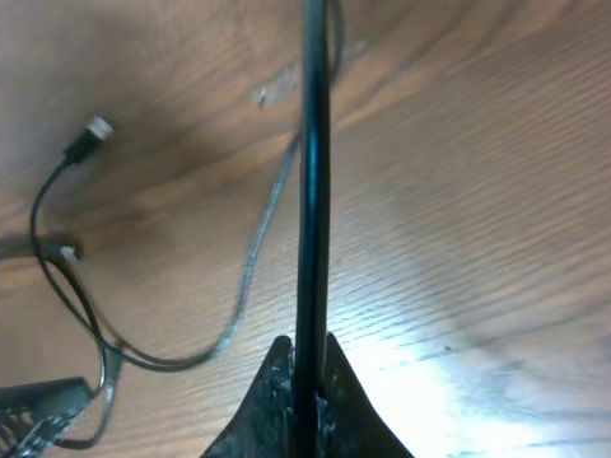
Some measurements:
**Please determine whether the spot at 493,389 is closer to the camera than the spot at 1,224. Return a boolean.**
True

**Please determine whether the spot at 558,389 is closer to the camera than the spot at 311,406. Return a boolean.**
False

**Please determine whether the spot at 397,215 is closer to the camera than the spot at 262,405. Return a boolean.**
False

**Tell me the distance from the viewpoint to the spot at 413,146. (Unit: m) Roughly is fine.**
About 0.26 metres

**distance from the spot at 397,215 to the spot at 558,389 in m? Roughly is fine.**
About 0.15 metres

**How much is the distance from the spot at 262,405 to the spot at 493,389 in m? Roughly is fine.**
About 0.25 metres

**Compute the norm of the vector from the spot at 413,146 to the spot at 311,406. (Unit: m) Roughly is fine.**
About 0.22 metres

